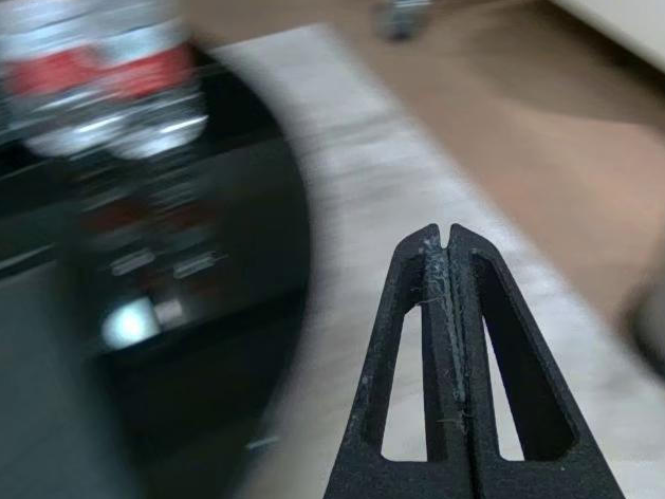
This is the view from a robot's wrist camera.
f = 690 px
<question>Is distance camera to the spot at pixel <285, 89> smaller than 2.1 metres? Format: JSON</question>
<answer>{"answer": true}</answer>
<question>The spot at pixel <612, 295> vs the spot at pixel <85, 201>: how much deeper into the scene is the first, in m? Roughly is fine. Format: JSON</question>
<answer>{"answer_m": 0.5}</answer>
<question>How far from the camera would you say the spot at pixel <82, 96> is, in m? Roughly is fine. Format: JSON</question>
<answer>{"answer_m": 0.6}</answer>
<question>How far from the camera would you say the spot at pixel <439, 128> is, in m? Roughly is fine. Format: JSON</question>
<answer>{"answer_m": 1.5}</answer>
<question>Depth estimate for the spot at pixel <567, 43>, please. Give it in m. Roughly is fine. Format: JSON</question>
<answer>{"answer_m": 1.7}</answer>
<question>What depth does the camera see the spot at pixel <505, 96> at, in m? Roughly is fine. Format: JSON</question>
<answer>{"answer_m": 1.6}</answer>
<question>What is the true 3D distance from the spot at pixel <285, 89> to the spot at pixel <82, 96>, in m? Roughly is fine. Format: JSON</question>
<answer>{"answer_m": 1.0}</answer>
